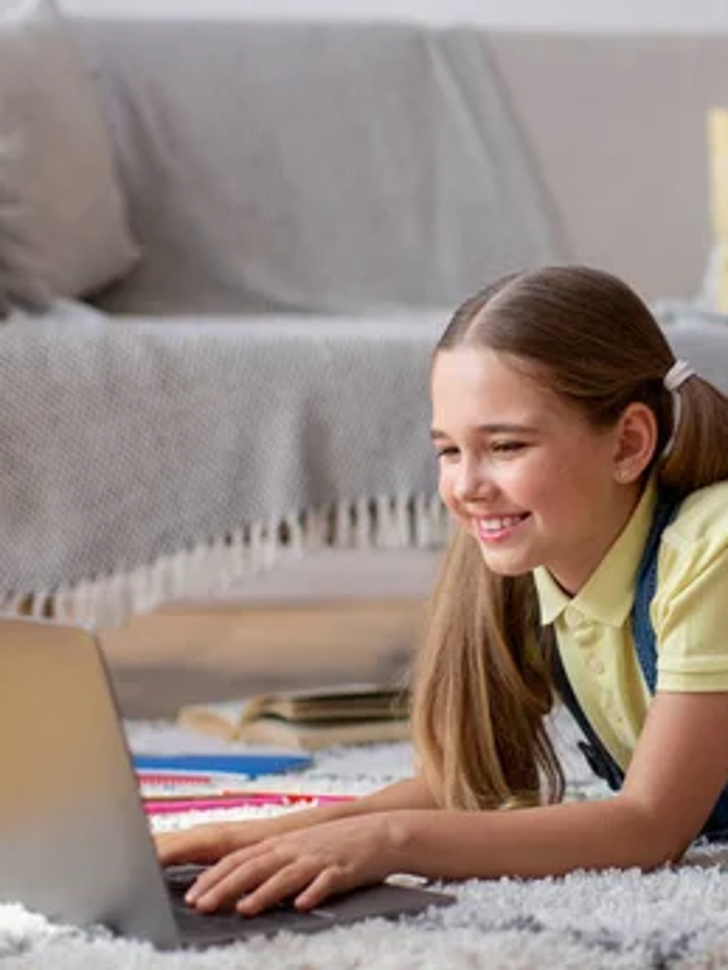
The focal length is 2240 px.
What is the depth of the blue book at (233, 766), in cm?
204.5
